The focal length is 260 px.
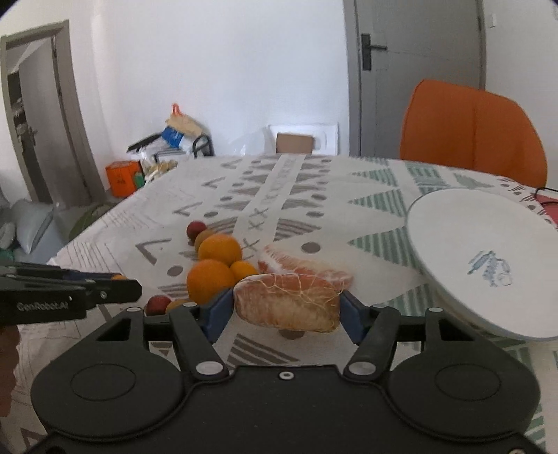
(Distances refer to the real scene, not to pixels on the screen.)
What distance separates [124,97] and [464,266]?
253.6 centimetres

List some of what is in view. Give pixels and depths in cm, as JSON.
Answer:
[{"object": "plate", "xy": [488, 265], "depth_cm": 19.5}, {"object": "peeled segment", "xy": [288, 302], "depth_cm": 13.0}, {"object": "tablecloth", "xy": [314, 203], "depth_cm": 31.2}]

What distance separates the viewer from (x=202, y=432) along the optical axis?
0.04 metres

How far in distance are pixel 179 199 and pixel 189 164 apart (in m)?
0.17

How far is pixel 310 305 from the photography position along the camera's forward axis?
129 millimetres

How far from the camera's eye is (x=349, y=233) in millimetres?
258

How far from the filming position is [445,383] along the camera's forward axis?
4.4 cm

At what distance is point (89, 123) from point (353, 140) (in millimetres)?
2423

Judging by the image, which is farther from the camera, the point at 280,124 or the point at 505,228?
the point at 280,124

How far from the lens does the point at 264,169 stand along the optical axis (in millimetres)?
429

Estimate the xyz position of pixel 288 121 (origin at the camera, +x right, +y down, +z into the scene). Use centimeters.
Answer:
(1.4, -71.6, 160.4)

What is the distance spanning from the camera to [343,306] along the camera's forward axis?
4.74 inches

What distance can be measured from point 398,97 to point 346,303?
1589 mm

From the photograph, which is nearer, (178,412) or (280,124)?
(178,412)

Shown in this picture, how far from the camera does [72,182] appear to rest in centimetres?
208.9

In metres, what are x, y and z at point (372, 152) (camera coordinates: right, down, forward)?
(0.551, -0.505, 1.553)

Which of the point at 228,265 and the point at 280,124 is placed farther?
the point at 280,124

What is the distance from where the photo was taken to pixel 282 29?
125.2cm
